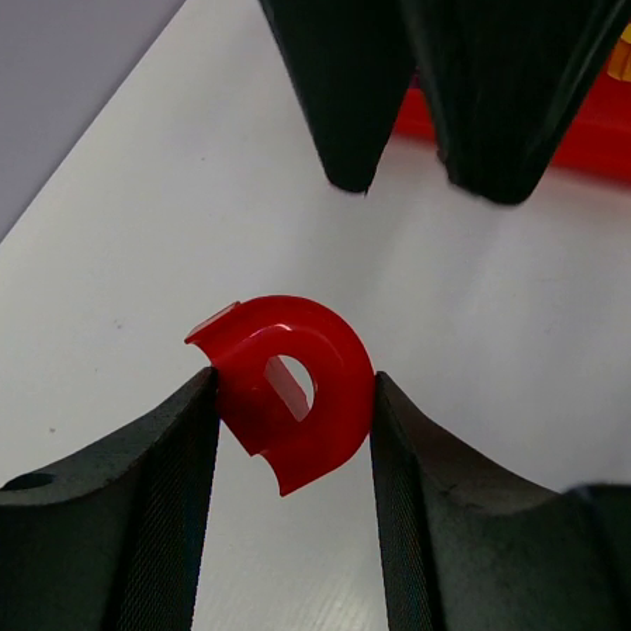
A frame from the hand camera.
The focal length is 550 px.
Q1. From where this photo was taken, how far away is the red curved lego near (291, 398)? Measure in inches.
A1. From the viewpoint of this photo, the red curved lego near (291, 398) is 5.6 inches away.

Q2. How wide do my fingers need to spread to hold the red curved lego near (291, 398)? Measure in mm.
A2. To fit around the red curved lego near (291, 398), the fingers should spread 40 millimeters.

